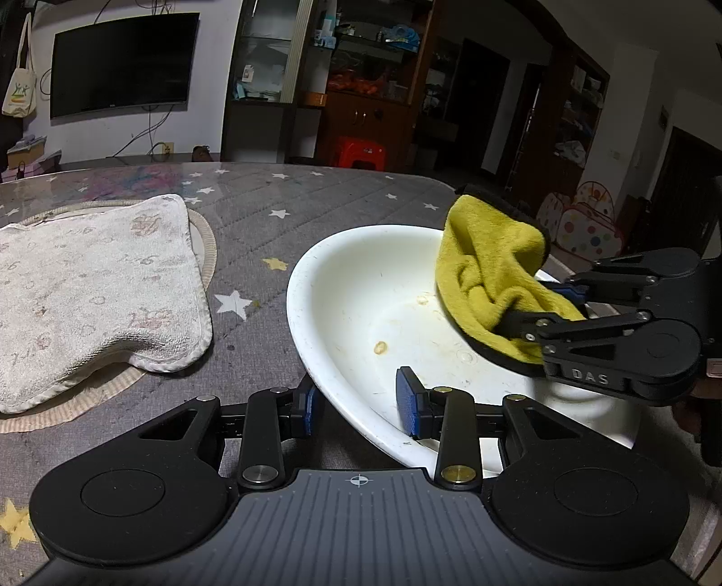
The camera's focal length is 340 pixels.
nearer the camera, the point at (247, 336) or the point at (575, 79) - the point at (247, 336)
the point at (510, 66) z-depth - 366.0 centimetres
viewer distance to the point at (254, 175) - 45.4 centimetres
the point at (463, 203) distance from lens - 23.3 centimetres
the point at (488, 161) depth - 440.5 centimetres
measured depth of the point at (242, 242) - 28.0 centimetres
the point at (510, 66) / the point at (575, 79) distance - 140.7 centimetres
